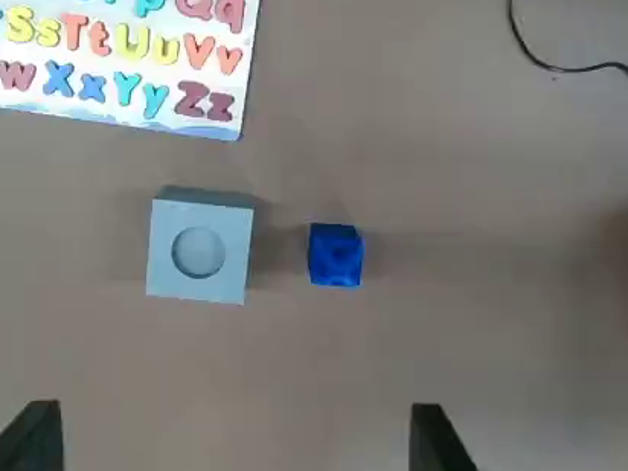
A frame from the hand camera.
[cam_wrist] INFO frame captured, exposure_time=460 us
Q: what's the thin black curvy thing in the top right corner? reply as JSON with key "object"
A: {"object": "cable"}
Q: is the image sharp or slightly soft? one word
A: Soft
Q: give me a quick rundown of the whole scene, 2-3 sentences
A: A plain greyish-brown surface holds a pale blue-grey square block with a round recess and a smaller deep blue cube. Part of a colourful alphabet board shows at the top left, and a black cable runs in at the top right. Two dark gripper fingertips poke in along the bottom edge.
Q: Is the grey block seen at (200, 250) more distant from the camera than 20 centimeters? True or false?
A: True.
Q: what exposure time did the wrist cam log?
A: The wrist cam logged an exposure time of 460 us.
